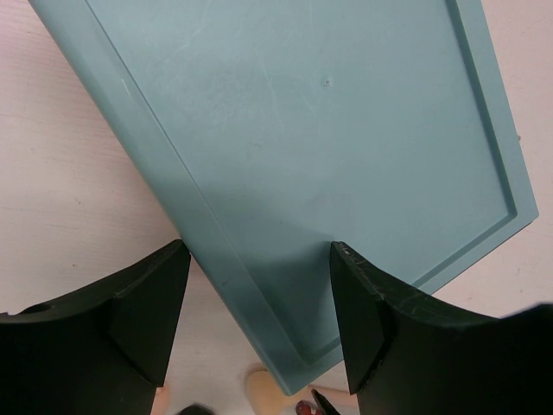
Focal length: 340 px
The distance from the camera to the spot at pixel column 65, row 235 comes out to 25.1 centimetres.
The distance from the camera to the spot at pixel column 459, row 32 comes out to 14.6 centimetres.
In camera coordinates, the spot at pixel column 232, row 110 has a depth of 12.5 centimetres.
